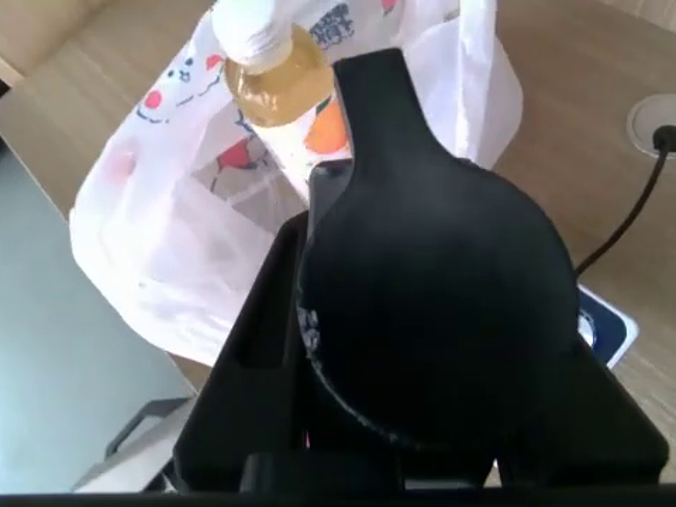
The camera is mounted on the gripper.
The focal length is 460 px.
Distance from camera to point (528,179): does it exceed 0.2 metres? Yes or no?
Yes.
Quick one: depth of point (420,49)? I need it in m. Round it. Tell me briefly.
Maybe 0.34 metres.
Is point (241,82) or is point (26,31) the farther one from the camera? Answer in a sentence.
Point (26,31) lies farther out.
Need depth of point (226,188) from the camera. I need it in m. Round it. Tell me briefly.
Around 0.40 metres.
